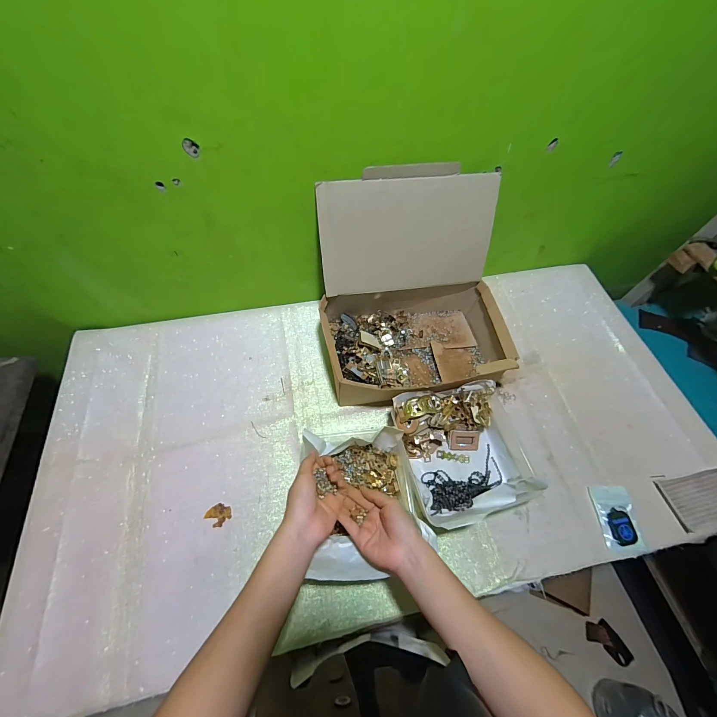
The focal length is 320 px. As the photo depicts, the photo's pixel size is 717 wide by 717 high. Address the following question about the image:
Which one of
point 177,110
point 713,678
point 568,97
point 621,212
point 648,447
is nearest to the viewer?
point 177,110

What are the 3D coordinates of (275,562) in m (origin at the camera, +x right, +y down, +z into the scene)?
(-0.090, 0.220, 0.341)

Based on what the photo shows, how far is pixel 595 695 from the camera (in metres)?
0.908

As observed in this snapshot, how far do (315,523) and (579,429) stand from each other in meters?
0.536

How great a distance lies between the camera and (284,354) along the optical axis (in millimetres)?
656

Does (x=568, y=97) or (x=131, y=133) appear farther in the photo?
(x=568, y=97)

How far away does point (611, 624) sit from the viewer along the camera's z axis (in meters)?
0.994

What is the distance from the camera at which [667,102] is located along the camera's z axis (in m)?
0.519

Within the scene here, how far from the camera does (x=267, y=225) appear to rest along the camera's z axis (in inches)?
21.08

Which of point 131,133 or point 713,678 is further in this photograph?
point 713,678

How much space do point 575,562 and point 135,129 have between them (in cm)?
87.5

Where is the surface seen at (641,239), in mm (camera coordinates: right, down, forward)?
(714, -299, 796)

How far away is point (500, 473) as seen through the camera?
554mm

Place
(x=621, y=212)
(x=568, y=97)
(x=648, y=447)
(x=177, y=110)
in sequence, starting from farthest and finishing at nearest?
(x=621, y=212) → (x=648, y=447) → (x=568, y=97) → (x=177, y=110)

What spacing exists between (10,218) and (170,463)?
0.423 metres

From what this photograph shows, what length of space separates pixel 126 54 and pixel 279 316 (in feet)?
1.428

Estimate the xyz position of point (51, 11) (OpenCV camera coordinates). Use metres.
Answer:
(-0.296, -0.334, 0.304)

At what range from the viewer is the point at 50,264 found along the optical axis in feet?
1.697

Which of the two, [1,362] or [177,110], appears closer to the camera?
[177,110]

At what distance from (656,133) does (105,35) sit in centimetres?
81.7

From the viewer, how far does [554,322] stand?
2.344ft

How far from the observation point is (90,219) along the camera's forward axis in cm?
46.6

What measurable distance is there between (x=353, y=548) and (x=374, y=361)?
30.8 centimetres
